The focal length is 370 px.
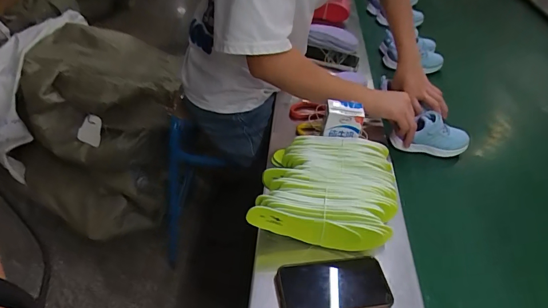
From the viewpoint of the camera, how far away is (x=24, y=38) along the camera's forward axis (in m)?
1.455

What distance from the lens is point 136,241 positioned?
1334mm

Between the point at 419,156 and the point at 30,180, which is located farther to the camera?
the point at 30,180

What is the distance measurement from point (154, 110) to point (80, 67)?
30.2 centimetres

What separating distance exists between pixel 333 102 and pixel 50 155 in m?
1.155

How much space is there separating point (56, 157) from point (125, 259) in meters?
0.456

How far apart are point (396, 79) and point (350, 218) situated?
54.2 cm

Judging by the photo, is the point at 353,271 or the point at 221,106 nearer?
the point at 353,271

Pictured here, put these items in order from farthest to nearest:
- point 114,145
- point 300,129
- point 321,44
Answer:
point 114,145 > point 321,44 > point 300,129

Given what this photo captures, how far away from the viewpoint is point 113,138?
128.4 centimetres

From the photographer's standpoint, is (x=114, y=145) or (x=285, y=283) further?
(x=114, y=145)

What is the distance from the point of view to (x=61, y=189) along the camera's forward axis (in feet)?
4.452

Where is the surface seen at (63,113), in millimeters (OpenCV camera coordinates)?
(-712, -138, 1249)

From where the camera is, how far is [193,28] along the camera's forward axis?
82.3 centimetres

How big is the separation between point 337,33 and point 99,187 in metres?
0.988

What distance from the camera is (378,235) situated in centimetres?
53.5

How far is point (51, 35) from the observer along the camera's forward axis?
1.430m

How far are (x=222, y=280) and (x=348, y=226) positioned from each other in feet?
3.030

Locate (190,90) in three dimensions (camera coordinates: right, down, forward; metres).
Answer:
(-0.187, -0.142, 0.831)

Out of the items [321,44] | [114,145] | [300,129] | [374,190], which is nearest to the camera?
[374,190]

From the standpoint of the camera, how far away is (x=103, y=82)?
120.5cm

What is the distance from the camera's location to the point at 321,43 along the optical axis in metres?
1.108

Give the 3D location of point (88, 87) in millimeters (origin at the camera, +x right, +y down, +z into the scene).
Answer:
(-609, -219, 1217)
